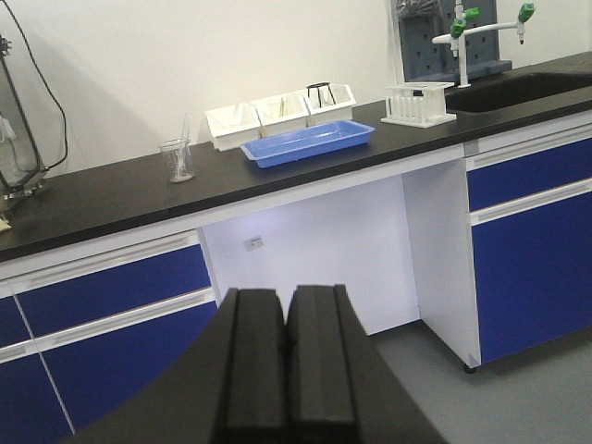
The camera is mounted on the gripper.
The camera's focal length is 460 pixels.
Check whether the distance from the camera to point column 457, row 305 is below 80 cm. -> No.
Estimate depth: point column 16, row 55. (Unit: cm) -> 149.0 cm.
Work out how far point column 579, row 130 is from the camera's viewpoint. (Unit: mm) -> 1155 mm.
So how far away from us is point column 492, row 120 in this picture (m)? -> 1.114 m.
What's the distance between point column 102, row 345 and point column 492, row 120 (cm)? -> 105.7 cm.
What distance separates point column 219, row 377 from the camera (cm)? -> 7.8 cm.
